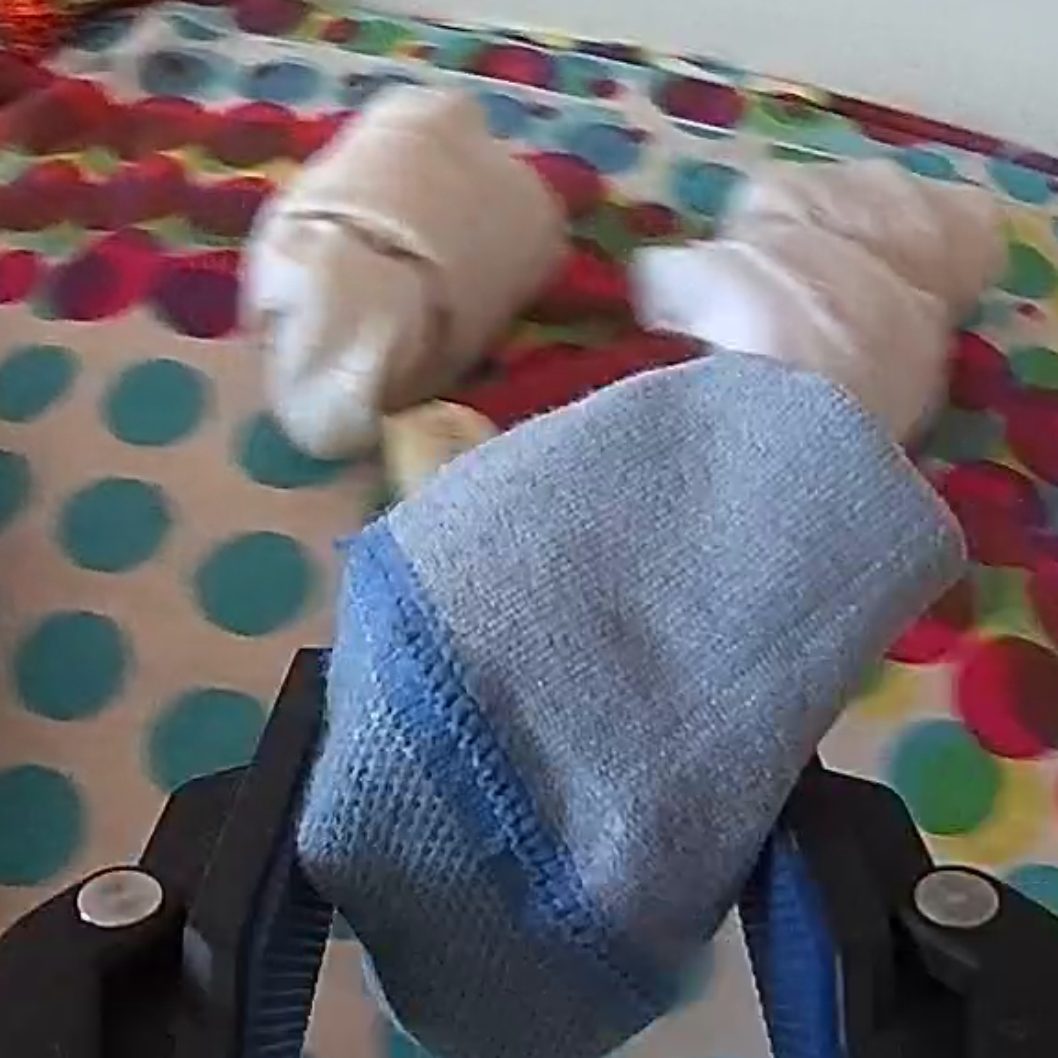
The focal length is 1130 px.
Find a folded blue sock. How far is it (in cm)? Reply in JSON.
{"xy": [632, 621], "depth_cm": 8.5}
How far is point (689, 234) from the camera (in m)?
0.29
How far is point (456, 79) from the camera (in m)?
0.33
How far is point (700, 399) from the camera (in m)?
0.10
